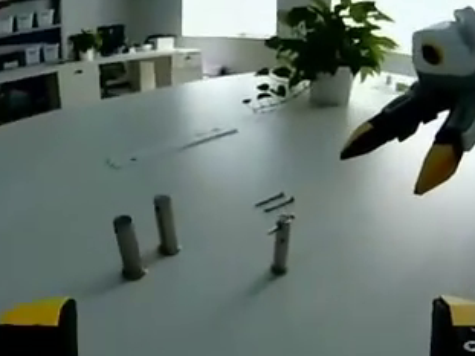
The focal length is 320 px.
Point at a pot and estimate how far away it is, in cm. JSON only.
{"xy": [330, 90], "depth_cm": 96.3}
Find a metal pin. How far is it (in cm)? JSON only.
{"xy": [133, 271], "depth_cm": 29.5}
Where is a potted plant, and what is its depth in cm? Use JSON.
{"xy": [335, 45], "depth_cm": 90.5}
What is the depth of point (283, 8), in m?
2.934
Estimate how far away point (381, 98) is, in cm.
114.7
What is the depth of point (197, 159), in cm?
57.9
